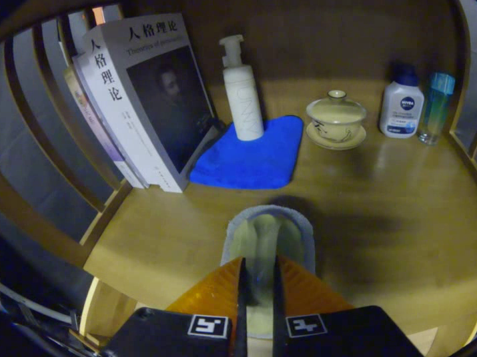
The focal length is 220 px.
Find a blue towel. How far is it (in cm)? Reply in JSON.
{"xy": [240, 164], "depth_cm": 25.7}
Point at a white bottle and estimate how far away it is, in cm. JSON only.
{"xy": [403, 94], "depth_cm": 21.3}
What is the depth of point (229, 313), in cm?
7.5
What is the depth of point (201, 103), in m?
0.31
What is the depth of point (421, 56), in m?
0.19
